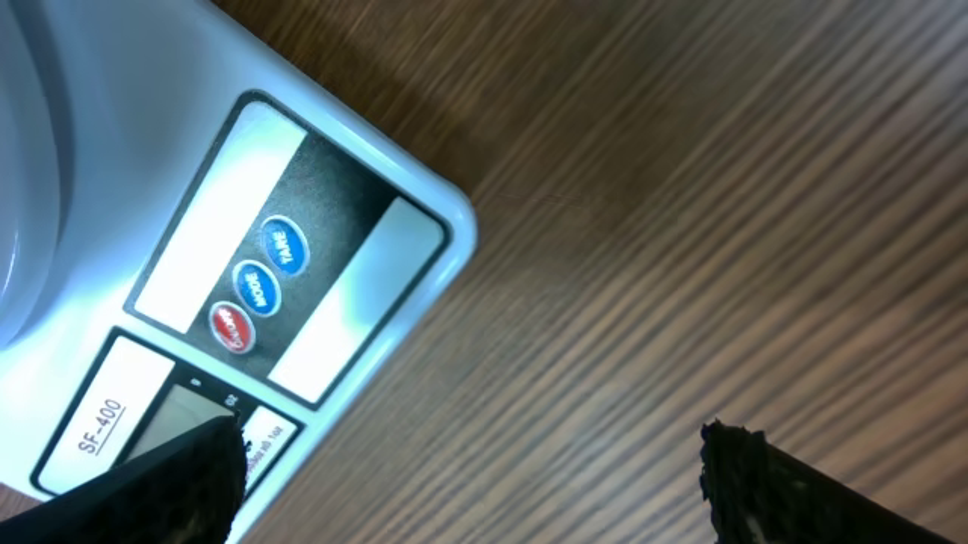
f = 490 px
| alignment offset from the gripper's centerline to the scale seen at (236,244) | 5.9 centimetres left, then 2.7 centimetres up |
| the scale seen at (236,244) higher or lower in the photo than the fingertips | higher |
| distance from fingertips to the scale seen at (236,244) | 7.5 centimetres |
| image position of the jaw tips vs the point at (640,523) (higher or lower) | higher |
